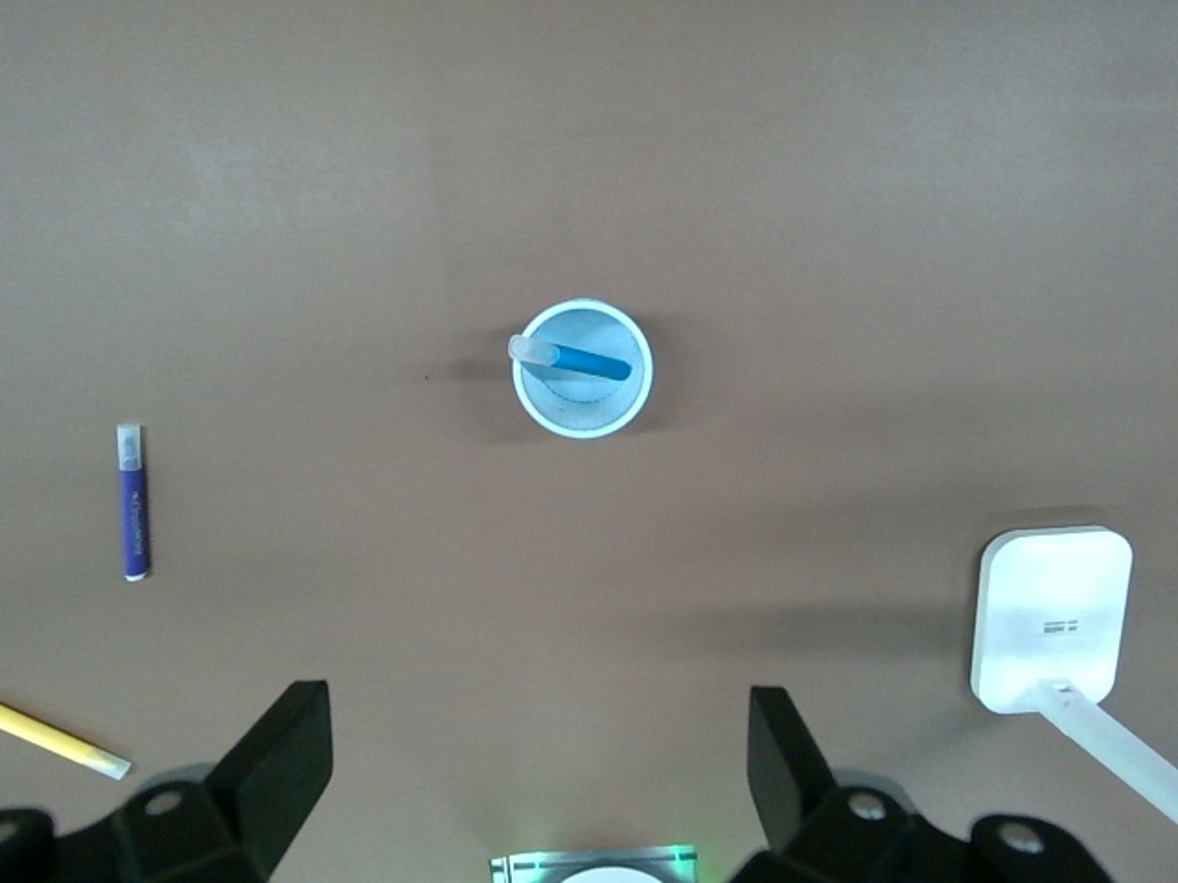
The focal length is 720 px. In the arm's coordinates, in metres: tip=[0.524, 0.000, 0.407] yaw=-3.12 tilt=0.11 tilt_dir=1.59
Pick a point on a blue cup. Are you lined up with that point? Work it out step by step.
Blue cup: at (582, 409)
Spot straight below the gripper: (572, 427)
Error right in the picture ≈ 0.007 m
Error up in the picture ≈ 0.002 m
Picture right, in the arm's axes = (cos(yaw), sin(yaw)) = (cos(-3.12), sin(-3.12)) = (-1.000, -0.022)
Picture up, in the arm's axes = (-sin(yaw), cos(yaw)) = (0.022, -1.000)
Move = error right × picture right + error up × picture up = 0.007 × (-1.000, -0.022) + 0.002 × (0.022, -1.000) = (-0.007, -0.002) m
Target = tip + move = (0.524, 0.000) + (-0.007, -0.002) = (0.517, -0.002) m
Distance to move = √((-0.007)² + (-0.002)²) = 0.007 m
Lined up (within 0.02 m)? 0.007 < 0.02, so yes
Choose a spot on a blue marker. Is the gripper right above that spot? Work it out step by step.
Blue marker: at (591, 359)
Spot straight below the gripper: (572, 427)
Error right in the picture ≈ 0.014 m
Error up in the picture ≈ 0.042 m
Picture right, in the arm's axes = (cos(yaw), sin(yaw)) = (cos(-3.12), sin(-3.12)) = (-1.000, -0.022)
Picture up, in the arm's axes = (-sin(yaw), cos(yaw)) = (0.022, -1.000)
Move = error right × picture right + error up × picture up = 0.014 × (-1.000, -0.022) + 0.042 × (0.022, -1.000) = (-0.013, -0.042) m
Target = tip + move = (0.524, 0.000) + (-0.013, -0.042) = (0.511, -0.042) m
Distance to move = √((-0.013)² + (-0.042)²) = 0.044 m
Lined up (within 0.02 m)? 0.044 ≥ 0.02, so no
